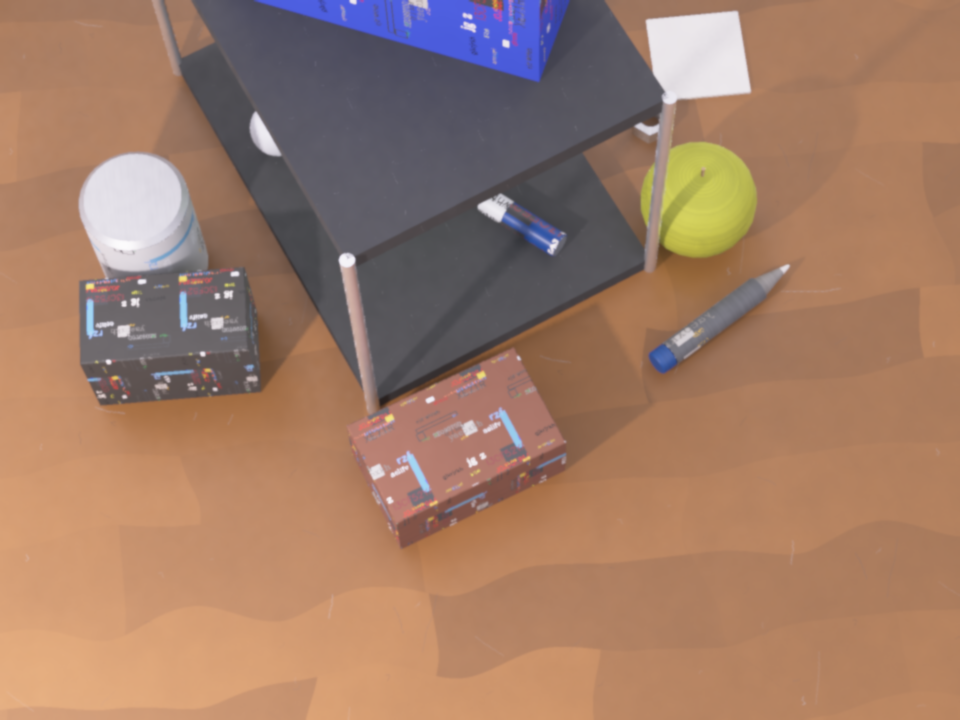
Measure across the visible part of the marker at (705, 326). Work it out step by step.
True span ~ 12.5 cm
Endpoints: (653, 365), (788, 265)
Apparent span = sqrt((788 - 653)**2 + (365 - 265)**2) = 168 px
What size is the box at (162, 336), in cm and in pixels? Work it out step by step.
True span ~ 12.0 cm
Endpoints: (80, 343), (257, 329)
Apparent span = sqrt((257 - 80)**2 + (343 - 329)**2) = 178 px
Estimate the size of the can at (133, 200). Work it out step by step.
True span ~ 8.5 cm
Endpoints: (119, 154), (156, 273)
Apparent span = sqrt((156 - 119)**2 + (273 - 154)**2) = 125 px
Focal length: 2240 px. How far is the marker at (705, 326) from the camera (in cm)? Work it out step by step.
Depth = focal length * true span / apparent span = 2240 * 12.5 / 168 = 166.7 cm
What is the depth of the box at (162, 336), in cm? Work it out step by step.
Depth = focal length * true span / apparent span = 2240 * 12.0 / 178 = 151.0 cm
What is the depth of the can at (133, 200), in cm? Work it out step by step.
Depth = focal length * true span / apparent span = 2240 * 8.5 / 125 = 152.3 cm
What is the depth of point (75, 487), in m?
1.55
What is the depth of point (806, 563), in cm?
151.6
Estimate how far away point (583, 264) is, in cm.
158.8
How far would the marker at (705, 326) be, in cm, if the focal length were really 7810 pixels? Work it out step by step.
Depth = focal length * true span / apparent span = 7810 * 12.5 / 168 = 581.1 cm
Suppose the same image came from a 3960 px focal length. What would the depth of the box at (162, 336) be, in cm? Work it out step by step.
Depth = focal length * true span / apparent span = 3960 * 12.0 / 178 = 267.0 cm
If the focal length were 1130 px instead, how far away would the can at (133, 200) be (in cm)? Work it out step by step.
Depth = focal length * true span / apparent span = 1130 * 8.5 / 125 = 76.8 cm
